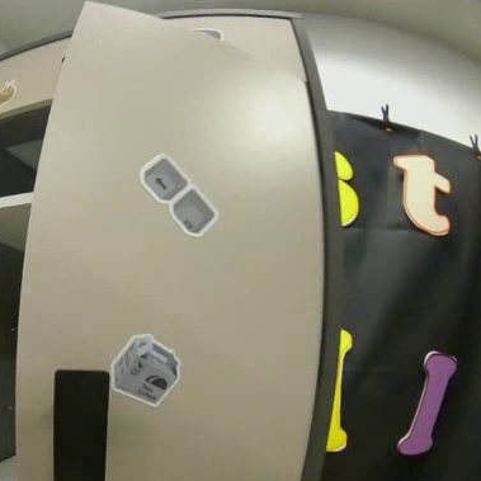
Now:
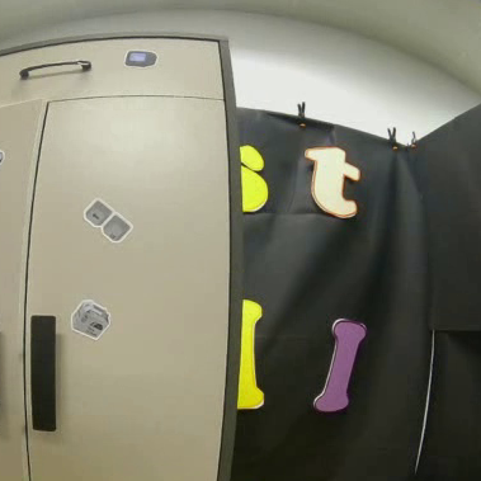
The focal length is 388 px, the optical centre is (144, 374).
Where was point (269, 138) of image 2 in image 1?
[356, 144]
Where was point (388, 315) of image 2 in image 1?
[479, 347]
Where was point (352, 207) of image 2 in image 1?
[444, 223]
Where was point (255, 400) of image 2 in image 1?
[339, 441]
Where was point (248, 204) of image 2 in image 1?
[343, 216]
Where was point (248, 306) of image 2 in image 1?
[341, 336]
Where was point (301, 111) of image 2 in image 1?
[385, 114]
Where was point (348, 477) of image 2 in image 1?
out of view
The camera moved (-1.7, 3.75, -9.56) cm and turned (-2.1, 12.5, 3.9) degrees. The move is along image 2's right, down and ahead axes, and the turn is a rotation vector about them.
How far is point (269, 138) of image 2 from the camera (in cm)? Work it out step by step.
Match in image 1: (356, 144)
Lens distortion: too large to triangulate
Depth ≈ 92.0 cm
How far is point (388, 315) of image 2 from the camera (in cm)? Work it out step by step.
Match in image 1: (479, 347)
Lens distortion: too large to triangulate
Depth ≈ 98.1 cm
